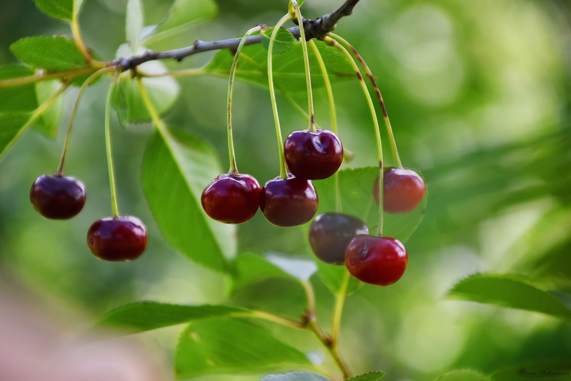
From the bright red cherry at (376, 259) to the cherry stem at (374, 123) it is 1.8 inches.
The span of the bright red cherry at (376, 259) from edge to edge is 0.7 inches.
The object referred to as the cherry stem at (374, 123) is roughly 2.6 inches long.
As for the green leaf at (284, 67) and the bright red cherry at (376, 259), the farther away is the green leaf.
